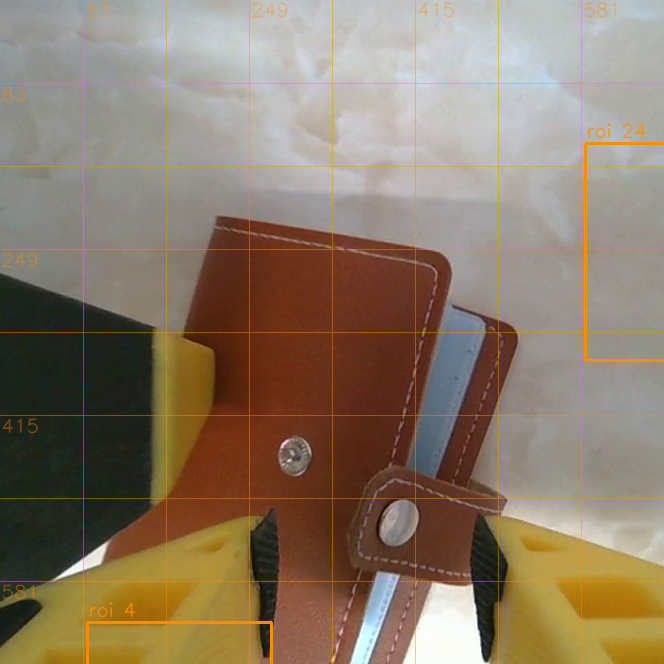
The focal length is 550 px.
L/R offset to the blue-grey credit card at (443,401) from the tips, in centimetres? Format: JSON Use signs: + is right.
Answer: {"right_cm": 1.7}
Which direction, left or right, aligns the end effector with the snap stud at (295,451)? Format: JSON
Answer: {"answer": "left"}
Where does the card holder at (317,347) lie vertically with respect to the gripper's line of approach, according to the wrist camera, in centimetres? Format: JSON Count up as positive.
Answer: {"up_cm": 1.6}
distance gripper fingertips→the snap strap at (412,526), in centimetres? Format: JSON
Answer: {"answer_cm": 2.7}
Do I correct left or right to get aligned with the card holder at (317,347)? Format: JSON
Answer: {"answer": "left"}
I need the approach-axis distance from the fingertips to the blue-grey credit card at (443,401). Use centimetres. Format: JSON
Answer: {"answer_cm": 4.2}
